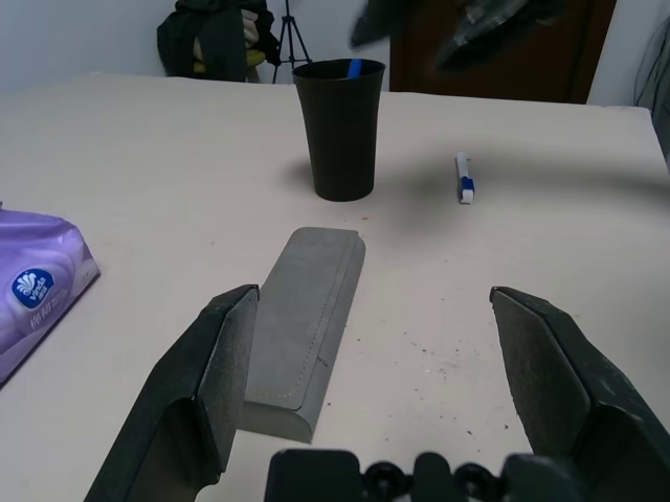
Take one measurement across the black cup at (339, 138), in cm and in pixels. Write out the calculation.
Real size ≈ 13.2 cm
Opposite edges: (339, 59), (339, 201)
Size in the image = 201 − 59 = 142 px
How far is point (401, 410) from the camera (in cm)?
20.7
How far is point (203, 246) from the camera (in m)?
0.344
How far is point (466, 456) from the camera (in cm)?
18.5
